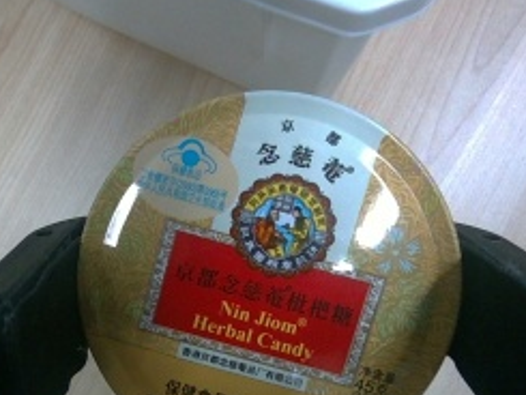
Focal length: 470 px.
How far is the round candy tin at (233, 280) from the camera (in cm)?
8.6
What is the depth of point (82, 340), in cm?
9.0
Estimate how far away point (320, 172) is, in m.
0.081
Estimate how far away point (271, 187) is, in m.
0.081
